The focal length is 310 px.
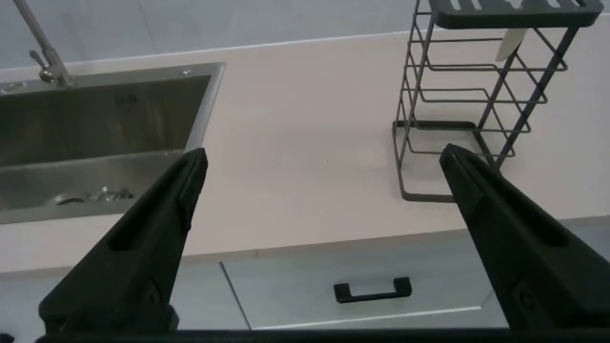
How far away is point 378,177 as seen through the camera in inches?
15.54

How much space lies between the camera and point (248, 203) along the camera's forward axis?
0.37m

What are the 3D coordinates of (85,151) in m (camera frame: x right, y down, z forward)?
(-0.505, -0.055, 0.711)

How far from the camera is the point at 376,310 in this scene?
1.582 ft

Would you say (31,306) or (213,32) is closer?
(31,306)

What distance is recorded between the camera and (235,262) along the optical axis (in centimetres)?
35.8

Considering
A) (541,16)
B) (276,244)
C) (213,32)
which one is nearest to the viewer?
(541,16)

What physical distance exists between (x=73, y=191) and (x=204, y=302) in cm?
43.1

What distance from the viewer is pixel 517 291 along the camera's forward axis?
82 millimetres

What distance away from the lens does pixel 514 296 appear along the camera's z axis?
0.08 metres

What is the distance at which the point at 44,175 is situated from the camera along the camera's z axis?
2.268 ft

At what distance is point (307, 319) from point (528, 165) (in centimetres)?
38.2

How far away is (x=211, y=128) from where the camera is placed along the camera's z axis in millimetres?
498

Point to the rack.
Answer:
(477, 105)

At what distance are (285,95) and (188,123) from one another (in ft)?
0.85

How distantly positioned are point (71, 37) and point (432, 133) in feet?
2.65

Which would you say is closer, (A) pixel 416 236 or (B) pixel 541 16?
(B) pixel 541 16

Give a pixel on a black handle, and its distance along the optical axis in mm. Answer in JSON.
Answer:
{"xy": [373, 296], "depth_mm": 416}

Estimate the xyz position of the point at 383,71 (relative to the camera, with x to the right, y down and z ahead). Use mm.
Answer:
(156, -205, 614)
